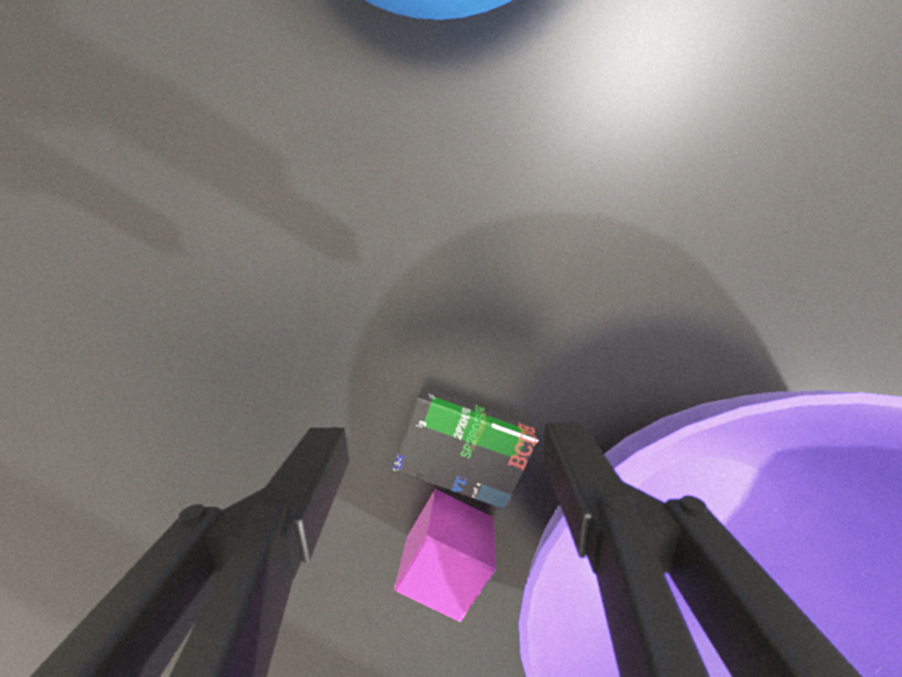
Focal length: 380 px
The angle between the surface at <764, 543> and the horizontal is 0 deg.
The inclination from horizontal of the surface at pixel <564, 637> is 56 deg.
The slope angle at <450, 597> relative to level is 0 deg.
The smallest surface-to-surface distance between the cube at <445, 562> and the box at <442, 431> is 11 millimetres.
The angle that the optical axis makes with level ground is 75 deg.
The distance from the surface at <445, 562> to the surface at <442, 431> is 55 millimetres.
